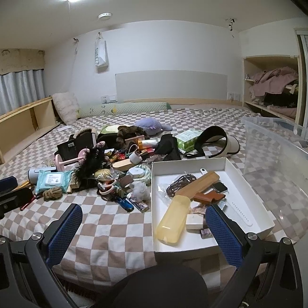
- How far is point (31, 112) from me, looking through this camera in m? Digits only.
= 0.99
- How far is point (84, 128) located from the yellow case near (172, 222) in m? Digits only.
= 0.70
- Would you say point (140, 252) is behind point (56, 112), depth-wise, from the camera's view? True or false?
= false
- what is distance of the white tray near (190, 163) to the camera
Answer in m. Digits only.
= 0.48
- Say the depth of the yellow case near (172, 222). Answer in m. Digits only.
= 0.28
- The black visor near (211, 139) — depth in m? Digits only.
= 0.68
